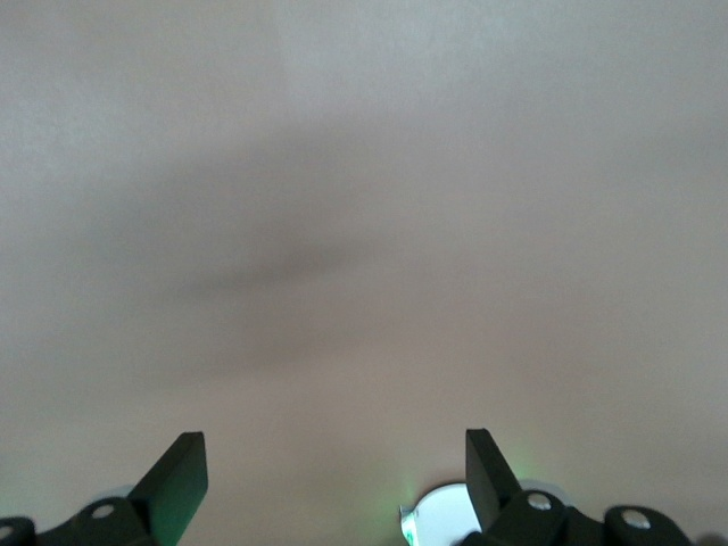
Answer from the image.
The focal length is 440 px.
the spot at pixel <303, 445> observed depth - 660 mm
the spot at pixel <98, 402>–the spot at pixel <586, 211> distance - 704 mm
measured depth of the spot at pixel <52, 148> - 487 mm
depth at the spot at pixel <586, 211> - 521 mm
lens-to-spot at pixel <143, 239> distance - 531 mm
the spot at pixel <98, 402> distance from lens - 625 mm
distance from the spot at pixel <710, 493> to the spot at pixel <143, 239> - 931 mm
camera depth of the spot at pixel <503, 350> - 597 mm
